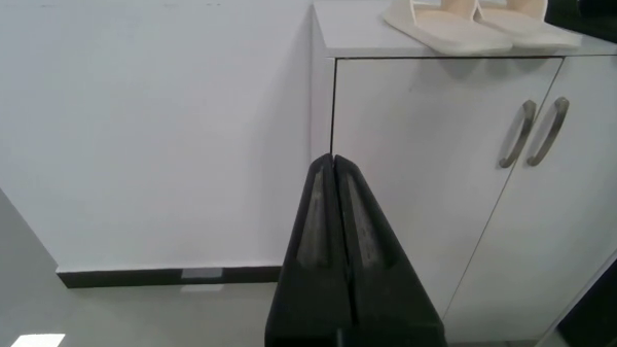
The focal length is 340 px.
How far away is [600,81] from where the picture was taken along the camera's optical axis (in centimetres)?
26.5

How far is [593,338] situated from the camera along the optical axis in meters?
0.603

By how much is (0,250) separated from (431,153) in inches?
37.85

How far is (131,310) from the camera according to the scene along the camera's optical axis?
66.7 cm

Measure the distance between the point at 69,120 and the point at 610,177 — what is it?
66.2 centimetres

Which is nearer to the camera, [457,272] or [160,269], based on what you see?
[457,272]

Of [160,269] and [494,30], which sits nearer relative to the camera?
[494,30]

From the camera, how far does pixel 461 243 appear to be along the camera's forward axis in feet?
1.282

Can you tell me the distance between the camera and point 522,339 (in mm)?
573

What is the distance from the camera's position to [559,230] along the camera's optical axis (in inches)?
15.06

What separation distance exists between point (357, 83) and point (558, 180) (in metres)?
0.241

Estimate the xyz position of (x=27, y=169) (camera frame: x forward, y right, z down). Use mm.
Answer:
(529, -450, -7)

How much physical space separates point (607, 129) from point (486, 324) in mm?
370

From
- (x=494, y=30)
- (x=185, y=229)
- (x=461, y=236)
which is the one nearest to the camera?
(x=494, y=30)

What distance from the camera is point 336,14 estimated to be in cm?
31.5

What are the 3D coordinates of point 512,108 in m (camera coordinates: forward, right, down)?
(0.275, 0.167, -0.053)

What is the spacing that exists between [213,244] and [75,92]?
0.341 m

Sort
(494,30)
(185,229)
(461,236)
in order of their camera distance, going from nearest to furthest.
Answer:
1. (494,30)
2. (461,236)
3. (185,229)

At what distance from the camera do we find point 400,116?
270 mm

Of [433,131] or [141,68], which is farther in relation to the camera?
[141,68]

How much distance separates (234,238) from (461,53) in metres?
0.521

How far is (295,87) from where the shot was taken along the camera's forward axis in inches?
17.46

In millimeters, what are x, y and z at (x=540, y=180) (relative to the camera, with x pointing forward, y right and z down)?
(331, 230, 7)
